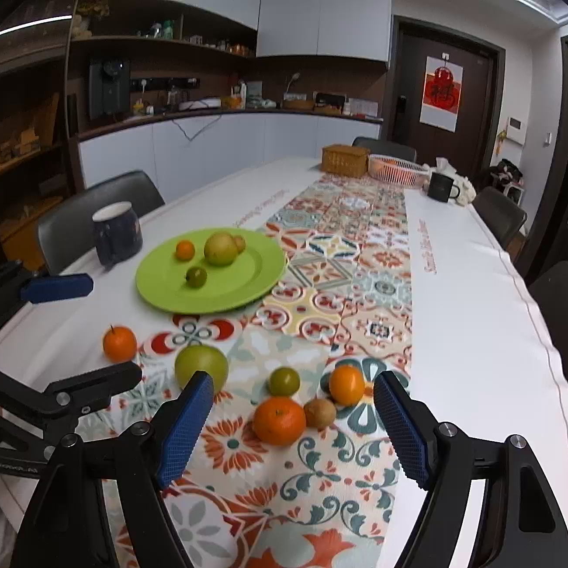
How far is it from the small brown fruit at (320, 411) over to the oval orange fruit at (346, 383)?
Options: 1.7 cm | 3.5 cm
3.5 cm

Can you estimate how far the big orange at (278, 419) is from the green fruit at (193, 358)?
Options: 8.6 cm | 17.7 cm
8.6 cm

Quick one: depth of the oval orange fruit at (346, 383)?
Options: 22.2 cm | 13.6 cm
22.2 cm

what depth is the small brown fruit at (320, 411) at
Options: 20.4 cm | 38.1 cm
20.4 cm

